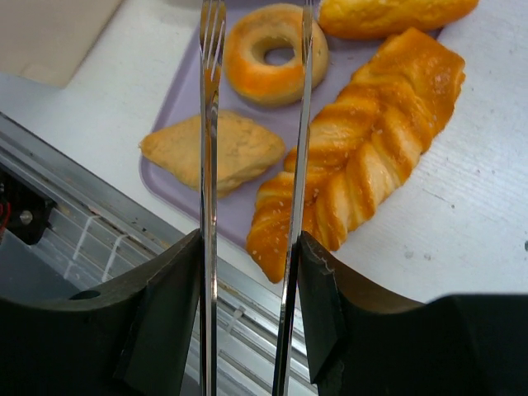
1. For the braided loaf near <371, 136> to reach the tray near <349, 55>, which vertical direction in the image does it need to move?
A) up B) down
A
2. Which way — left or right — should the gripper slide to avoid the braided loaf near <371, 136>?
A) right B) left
B
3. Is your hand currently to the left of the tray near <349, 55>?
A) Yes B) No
A
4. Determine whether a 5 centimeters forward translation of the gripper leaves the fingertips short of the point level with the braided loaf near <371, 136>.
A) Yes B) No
A
